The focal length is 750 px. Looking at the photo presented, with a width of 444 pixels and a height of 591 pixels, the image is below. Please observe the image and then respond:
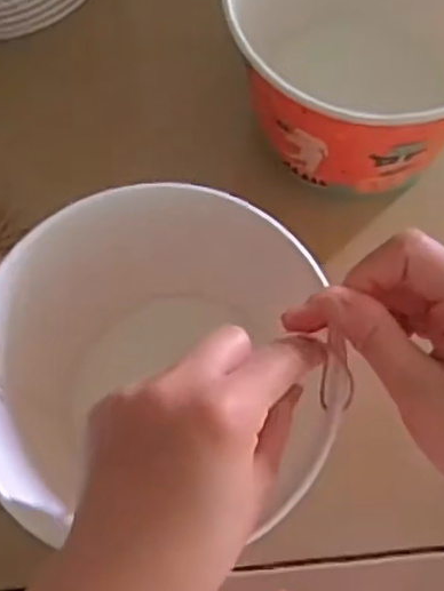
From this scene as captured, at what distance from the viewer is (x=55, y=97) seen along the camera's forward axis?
64.4 centimetres

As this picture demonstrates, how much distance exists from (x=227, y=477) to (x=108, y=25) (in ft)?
1.578

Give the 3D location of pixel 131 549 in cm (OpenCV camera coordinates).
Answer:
(-3.1, 8.6, 25.9)

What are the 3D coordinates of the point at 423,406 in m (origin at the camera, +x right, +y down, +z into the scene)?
(0.077, 0.042, 0.282)

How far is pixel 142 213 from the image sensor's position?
1.188 ft

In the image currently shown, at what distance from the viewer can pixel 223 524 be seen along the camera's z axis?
0.266 meters

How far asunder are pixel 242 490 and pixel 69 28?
0.476m

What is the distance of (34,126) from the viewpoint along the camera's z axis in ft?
2.113

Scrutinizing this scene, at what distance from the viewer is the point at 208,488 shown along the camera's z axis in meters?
0.260

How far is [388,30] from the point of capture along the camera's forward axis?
16.76 inches

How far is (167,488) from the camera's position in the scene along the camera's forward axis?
25.9 centimetres

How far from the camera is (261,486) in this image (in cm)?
28.1

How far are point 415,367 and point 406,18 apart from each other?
0.234 meters

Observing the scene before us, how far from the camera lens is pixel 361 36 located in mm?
430

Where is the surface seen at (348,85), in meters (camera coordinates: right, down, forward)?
(0.076, -0.127, 0.447)
